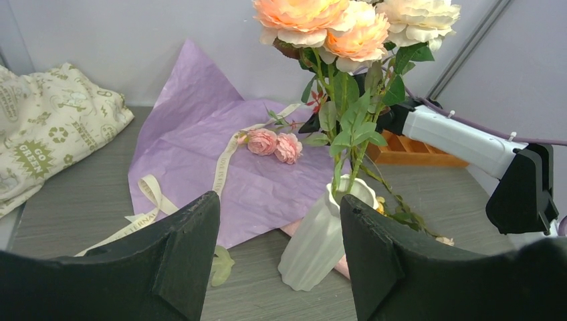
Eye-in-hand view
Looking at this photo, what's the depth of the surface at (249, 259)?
52.3 centimeters
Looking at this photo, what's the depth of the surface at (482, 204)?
80.0 centimeters
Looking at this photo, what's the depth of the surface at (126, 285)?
6.1 centimeters
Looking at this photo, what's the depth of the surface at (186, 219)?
10.3 centimeters
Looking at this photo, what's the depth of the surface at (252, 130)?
71.1 centimeters
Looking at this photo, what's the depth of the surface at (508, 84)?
79.8 centimeters
